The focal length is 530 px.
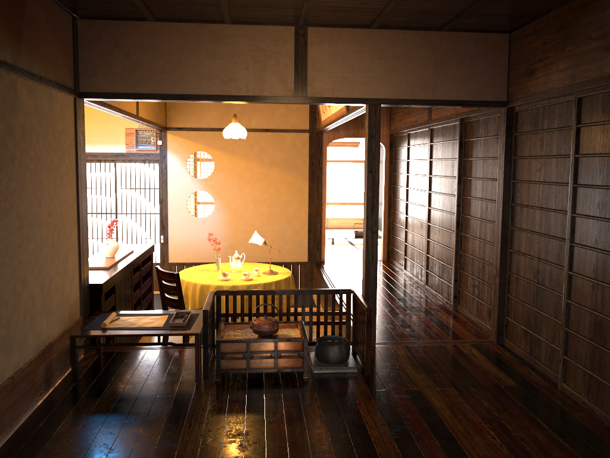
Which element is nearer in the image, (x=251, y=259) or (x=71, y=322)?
(x=71, y=322)

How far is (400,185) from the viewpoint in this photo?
25.9 feet

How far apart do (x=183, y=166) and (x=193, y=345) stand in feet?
15.4

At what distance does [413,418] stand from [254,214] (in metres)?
5.31

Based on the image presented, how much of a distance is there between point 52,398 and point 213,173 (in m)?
4.98

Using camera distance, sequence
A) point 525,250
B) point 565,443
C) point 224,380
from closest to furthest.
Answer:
point 565,443
point 224,380
point 525,250

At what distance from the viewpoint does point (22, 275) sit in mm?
3104

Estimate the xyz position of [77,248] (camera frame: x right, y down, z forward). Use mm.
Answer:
(-1747, 266, 4058)

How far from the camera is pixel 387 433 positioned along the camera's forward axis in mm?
2991

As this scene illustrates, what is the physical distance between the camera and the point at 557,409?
130 inches

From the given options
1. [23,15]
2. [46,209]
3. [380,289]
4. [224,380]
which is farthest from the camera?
[380,289]

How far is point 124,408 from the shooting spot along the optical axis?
3.27m

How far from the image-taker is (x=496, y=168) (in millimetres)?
4697

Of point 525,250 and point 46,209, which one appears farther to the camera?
point 525,250

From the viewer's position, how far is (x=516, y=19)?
395 cm

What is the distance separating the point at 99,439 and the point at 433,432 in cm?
186

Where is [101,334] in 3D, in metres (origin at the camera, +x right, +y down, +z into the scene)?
(-1.40, 0.83, 3.64)

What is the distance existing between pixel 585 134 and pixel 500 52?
4.19 ft

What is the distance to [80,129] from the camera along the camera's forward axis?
13.3 ft

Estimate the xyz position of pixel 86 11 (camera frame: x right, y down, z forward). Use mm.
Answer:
(-1594, -1470, 3845)

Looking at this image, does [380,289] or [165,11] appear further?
[380,289]

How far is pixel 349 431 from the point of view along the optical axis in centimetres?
301

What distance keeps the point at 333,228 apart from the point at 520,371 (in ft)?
28.6
